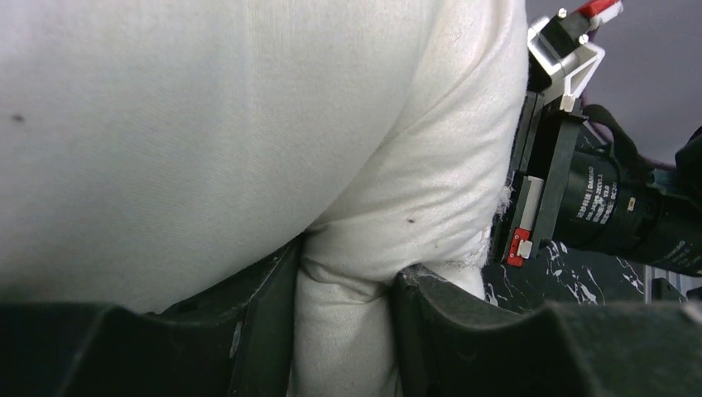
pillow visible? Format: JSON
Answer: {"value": true}
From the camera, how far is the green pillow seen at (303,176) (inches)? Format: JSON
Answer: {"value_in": null}
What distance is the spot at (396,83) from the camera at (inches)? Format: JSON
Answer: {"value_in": 3.5}
